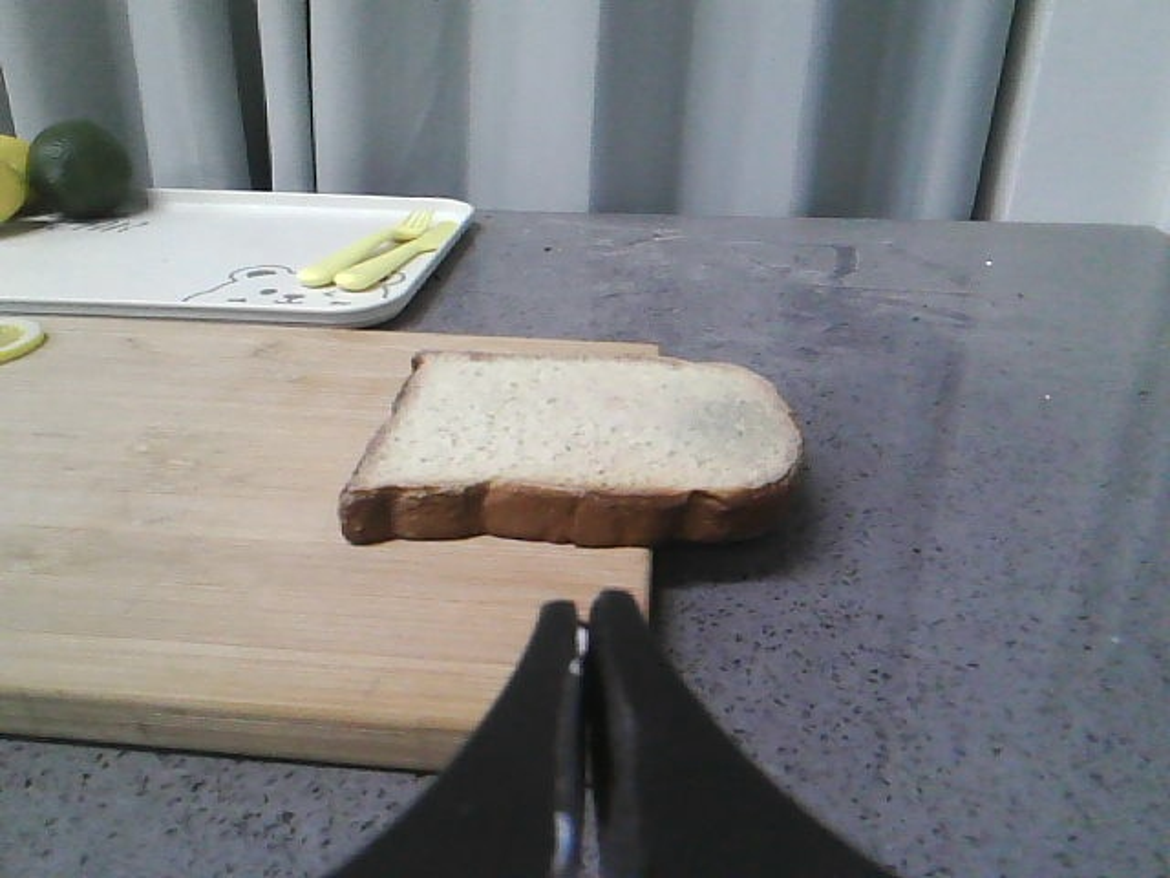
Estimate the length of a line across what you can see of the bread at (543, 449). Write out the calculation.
Physical span ≈ 13.5 cm
Opposite edges: (369, 447), (802, 454)
Span in the image = √((802 - 369)² + (454 - 447)²) = 433 px
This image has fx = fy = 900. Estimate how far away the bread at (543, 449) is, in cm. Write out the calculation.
Distance = focal length · physical span / span in the image = 900 · 13.5 / 433 = 28.1 cm
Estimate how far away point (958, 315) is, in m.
0.503
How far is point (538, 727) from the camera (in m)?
0.081
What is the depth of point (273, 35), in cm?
69.5
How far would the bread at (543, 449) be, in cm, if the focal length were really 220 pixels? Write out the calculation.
Distance = focal length · physical span / span in the image = 220 · 13.5 / 433 = 6.9 cm
